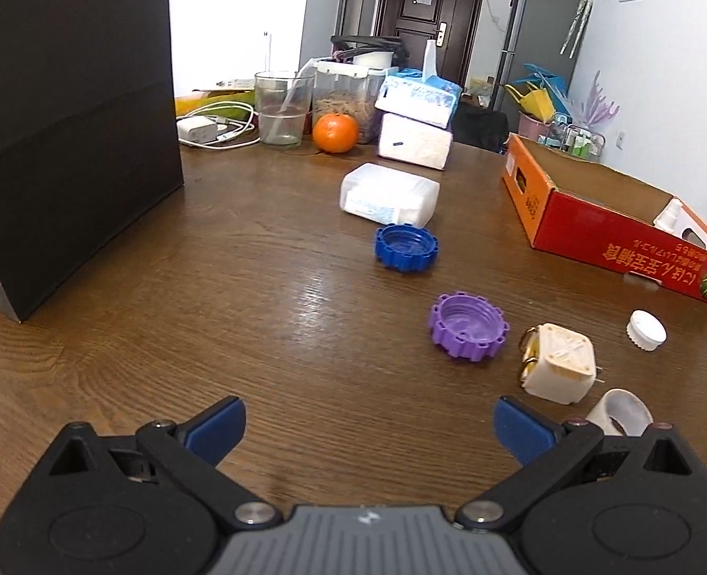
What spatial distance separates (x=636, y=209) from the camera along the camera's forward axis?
0.532m

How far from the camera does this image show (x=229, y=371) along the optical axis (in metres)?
0.225

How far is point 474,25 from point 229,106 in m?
4.392

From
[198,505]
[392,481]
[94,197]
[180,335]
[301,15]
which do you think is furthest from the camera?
[301,15]

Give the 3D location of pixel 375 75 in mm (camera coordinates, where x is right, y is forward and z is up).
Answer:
(29, 506, 307)

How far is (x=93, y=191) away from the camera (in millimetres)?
282

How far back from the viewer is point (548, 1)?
206.8cm

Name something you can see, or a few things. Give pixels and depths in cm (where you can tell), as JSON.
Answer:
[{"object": "white plastic container", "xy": [389, 200], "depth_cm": 36.0}, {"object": "purple cap", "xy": [468, 326]}, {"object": "cream plug adapter", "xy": [558, 355], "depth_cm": 21.9}, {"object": "glass", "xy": [282, 107]}, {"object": "black paper bag", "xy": [60, 128], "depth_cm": 22.4}, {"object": "red cardboard box", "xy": [628, 247], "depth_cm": 35.5}]

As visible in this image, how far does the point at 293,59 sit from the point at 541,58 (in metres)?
1.869

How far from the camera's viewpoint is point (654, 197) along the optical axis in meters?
0.509

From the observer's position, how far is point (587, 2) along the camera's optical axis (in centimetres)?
193.2

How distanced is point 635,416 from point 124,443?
27.8 cm

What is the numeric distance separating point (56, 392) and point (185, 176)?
319 mm

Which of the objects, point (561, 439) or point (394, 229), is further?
point (394, 229)

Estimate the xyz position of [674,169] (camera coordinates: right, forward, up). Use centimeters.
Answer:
(123.9, 107.9, 48.1)

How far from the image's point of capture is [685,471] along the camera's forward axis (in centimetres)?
5.8

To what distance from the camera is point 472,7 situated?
11.491ft

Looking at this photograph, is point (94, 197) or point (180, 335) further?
point (94, 197)
